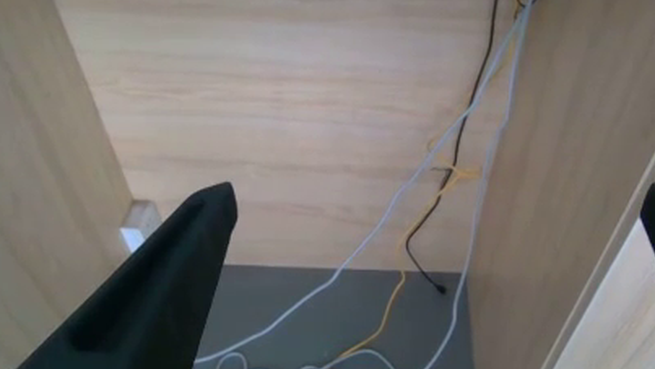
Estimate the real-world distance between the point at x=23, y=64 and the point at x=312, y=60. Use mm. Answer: Around 403 millimeters.
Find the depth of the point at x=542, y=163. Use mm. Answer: Around 706 millimeters.
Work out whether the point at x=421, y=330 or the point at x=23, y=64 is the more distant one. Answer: The point at x=421, y=330.
